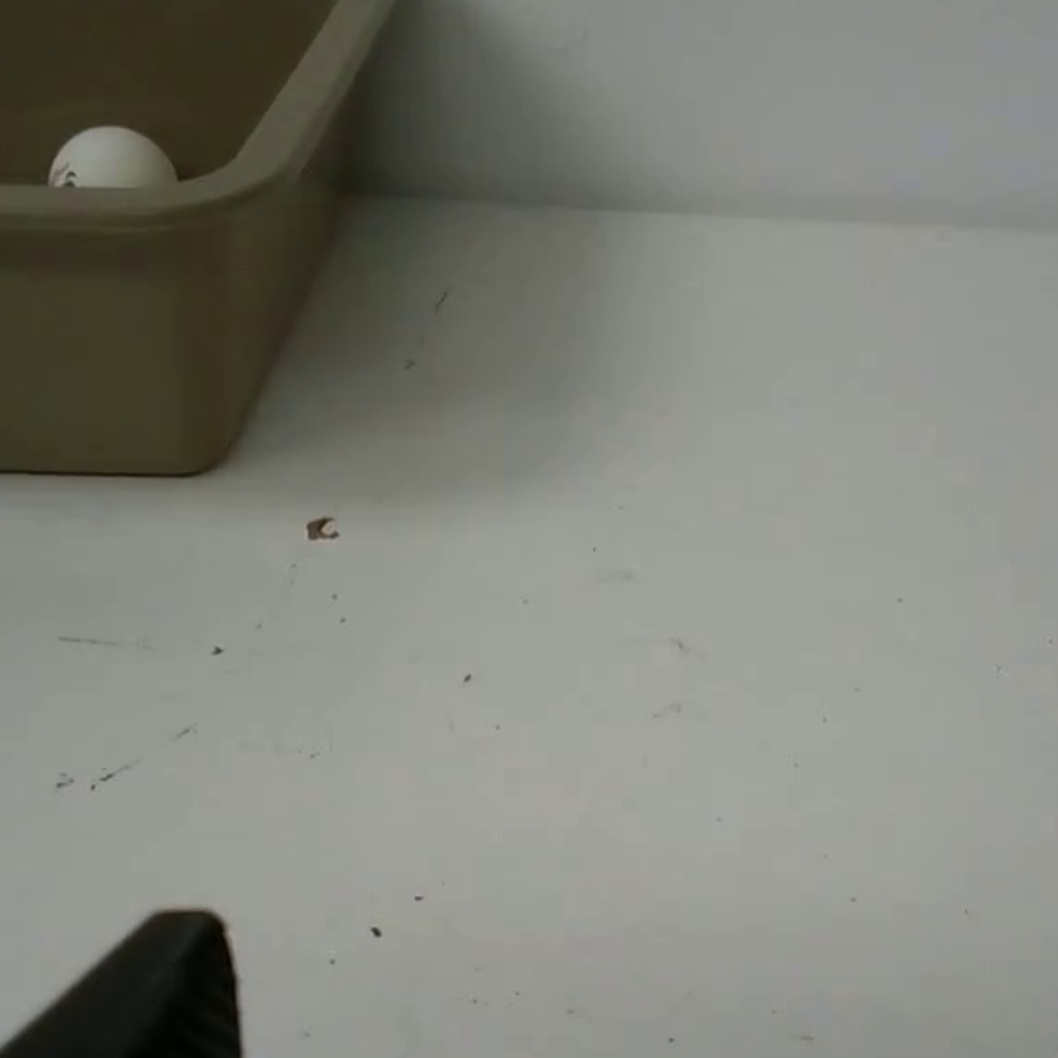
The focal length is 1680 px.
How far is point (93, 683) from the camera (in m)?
0.380
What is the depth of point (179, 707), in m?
0.373
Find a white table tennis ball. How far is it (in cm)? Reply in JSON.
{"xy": [112, 157], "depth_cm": 53.2}
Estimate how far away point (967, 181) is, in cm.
56.6
